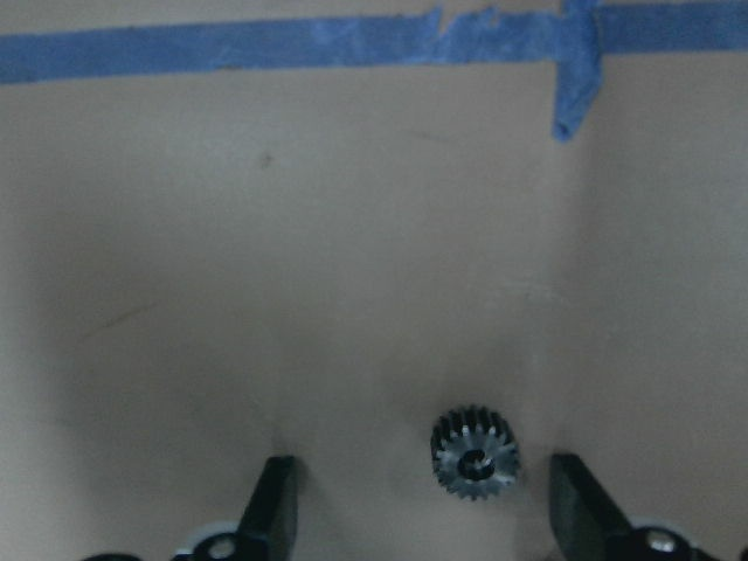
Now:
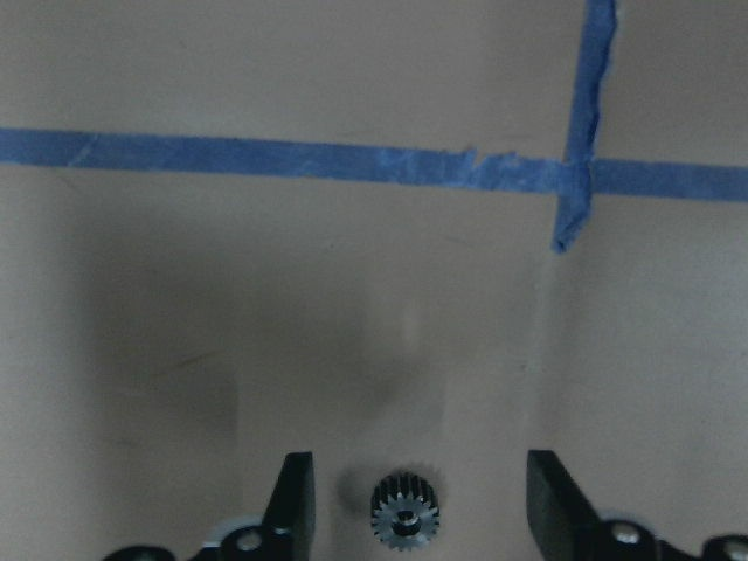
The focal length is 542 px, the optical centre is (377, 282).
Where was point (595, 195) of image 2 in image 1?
[605, 57]
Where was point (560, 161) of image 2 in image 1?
[555, 14]
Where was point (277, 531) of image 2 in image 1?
on the gripper
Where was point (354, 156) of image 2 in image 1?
[283, 34]
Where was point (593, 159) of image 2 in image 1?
[599, 6]
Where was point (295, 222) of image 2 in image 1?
[219, 131]
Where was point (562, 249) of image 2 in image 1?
[566, 135]
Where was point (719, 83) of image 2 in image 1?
out of view
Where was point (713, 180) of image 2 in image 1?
out of view
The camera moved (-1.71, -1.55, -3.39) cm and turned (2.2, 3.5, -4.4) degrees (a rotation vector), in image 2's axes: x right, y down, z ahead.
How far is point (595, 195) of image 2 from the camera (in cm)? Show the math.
Match in image 1: (605, 57)
Lens distortion: small
Without the rotation = (605, 57) rotated by (-2.2, -3.5, 4.4) degrees = (579, 102)
Shift in y = 102 − 195 = -93 px
Pixels from centre = 102 − 282 = -180 px
Depth = (focal length × move down − pixels from centre × move ahead) / shift = (542 × (-1.55) − (-180) × (-3.39)) / (-93) = (-840.1 − 610.2) / (-93) = -1450.3 / (-93) = 15.6 cm
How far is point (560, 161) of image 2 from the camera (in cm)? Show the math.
Match in image 1: (555, 14)
Lens distortion: small
Without the rotation = (555, 14) rotated by (-2.2, -3.5, 4.4) degrees = (535, 57)
Shift in y = 57 − 161 = -104 px
Pixels from centre = 57 − 282 = -225 px
Depth = (focal length × move down − pixels from centre × move ahead) / shift = (542 × (-1.55) − (-225) × (-3.39)) / (-104) = (-840.1 − 762.75) / (-104) = -1602.85 / (-104) = 15.4 cm
